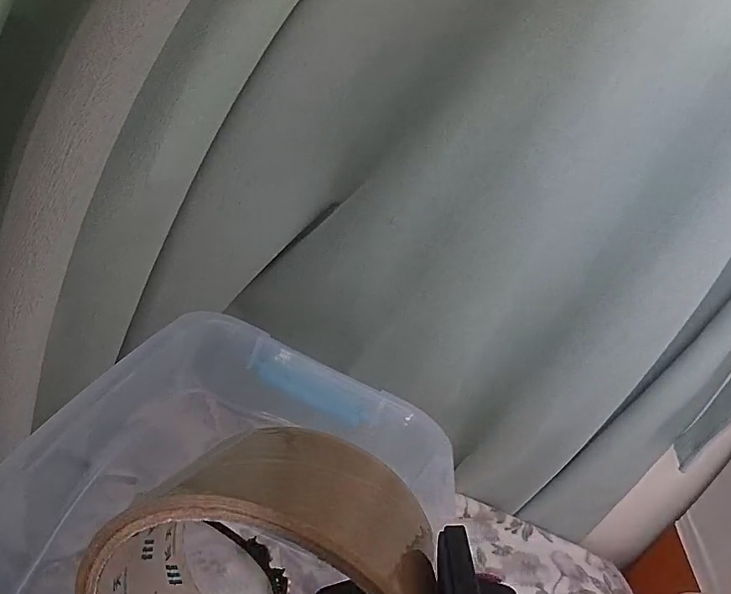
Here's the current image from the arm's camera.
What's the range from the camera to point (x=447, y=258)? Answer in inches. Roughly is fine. 17 inches, roughly.
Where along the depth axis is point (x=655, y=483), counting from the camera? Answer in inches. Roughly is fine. Somewhere near 23 inches.
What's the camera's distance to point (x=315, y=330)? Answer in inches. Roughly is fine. I'd estimate 19 inches.
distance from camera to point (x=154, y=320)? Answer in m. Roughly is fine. It's about 0.42 metres away.
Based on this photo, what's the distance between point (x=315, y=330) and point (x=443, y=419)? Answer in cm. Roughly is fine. Looks like 17 centimetres.
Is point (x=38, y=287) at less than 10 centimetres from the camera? no
